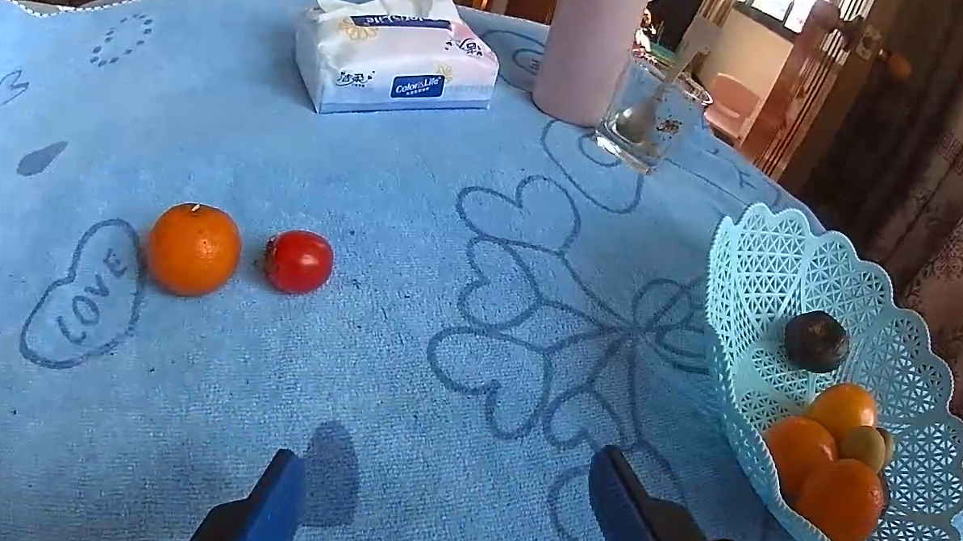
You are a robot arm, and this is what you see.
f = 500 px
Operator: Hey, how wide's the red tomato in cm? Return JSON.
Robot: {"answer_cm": 2.7}
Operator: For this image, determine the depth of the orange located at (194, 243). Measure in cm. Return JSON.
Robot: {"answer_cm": 16.8}
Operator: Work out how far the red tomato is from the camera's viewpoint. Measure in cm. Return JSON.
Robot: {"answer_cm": 18.7}
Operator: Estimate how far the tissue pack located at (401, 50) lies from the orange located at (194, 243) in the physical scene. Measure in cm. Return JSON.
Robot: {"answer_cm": 19.1}
